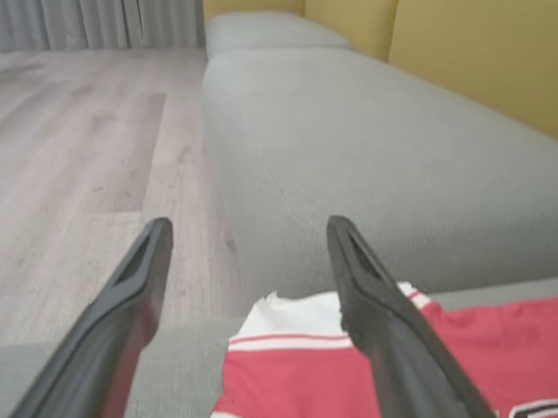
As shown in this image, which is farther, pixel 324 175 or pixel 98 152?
pixel 98 152

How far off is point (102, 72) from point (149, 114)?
98.3cm

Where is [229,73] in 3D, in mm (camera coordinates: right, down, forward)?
(-137, -378, 1074)

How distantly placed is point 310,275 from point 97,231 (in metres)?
0.73

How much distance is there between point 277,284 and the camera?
20.11 inches

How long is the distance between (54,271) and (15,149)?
2.623ft

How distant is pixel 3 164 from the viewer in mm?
1289

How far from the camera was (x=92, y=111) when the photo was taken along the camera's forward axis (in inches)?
69.93

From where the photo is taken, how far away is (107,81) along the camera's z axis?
2.24 metres

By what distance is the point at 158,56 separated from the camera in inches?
113.11

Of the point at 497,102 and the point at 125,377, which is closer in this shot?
the point at 125,377

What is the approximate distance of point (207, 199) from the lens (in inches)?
45.38

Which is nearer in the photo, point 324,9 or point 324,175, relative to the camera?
point 324,175

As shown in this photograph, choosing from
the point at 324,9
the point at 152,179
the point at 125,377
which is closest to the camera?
the point at 125,377

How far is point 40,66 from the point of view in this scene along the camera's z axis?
2.51m

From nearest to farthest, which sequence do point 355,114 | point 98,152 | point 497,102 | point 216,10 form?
1. point 355,114
2. point 497,102
3. point 98,152
4. point 216,10

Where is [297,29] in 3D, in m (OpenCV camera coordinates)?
(0.084, -0.827, 1.795)

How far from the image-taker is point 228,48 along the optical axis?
1542 millimetres

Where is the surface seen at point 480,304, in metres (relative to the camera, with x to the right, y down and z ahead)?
(0.173, 0.082, 0.354)

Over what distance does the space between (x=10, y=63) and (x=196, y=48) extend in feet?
4.55

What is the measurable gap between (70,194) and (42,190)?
0.10 metres

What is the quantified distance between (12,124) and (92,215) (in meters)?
0.92

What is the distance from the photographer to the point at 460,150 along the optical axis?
0.61 meters
